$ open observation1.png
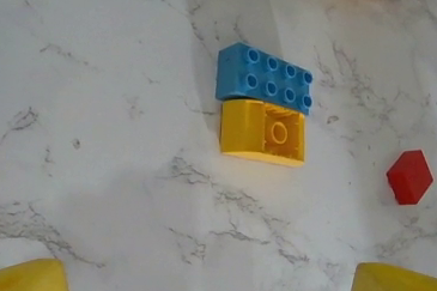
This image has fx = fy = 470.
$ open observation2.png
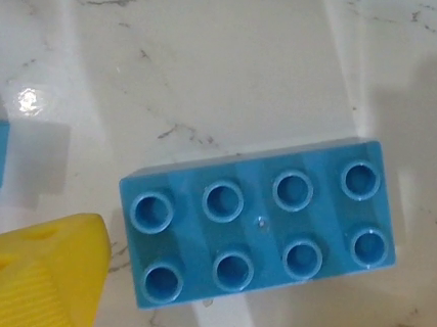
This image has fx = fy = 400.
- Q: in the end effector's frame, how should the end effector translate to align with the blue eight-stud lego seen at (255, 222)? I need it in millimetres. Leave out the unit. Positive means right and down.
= (-6, -1)
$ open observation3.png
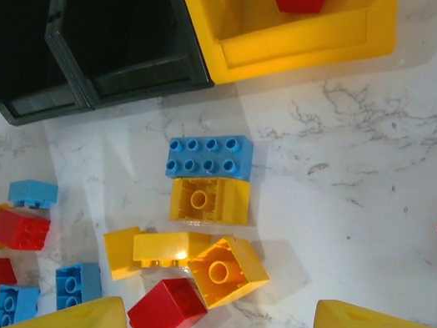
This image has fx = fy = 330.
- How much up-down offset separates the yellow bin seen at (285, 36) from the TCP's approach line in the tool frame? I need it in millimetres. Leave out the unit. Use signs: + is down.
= -73
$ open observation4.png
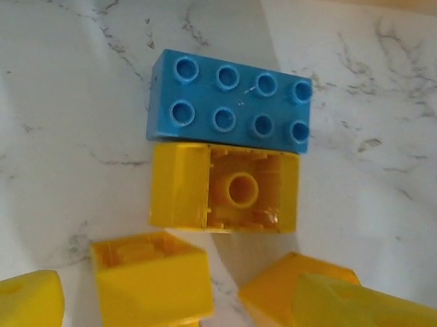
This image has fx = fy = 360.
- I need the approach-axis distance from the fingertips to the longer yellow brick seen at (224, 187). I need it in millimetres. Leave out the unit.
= 47
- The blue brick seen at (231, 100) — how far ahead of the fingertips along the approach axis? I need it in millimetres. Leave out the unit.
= 64
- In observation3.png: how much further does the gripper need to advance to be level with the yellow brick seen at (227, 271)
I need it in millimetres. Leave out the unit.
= 87
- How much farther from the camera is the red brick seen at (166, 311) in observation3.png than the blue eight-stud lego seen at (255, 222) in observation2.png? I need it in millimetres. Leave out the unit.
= 120
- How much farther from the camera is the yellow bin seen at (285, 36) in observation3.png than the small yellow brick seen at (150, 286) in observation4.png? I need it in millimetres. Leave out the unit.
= 109
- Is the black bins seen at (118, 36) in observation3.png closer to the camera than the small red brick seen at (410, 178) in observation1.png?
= yes
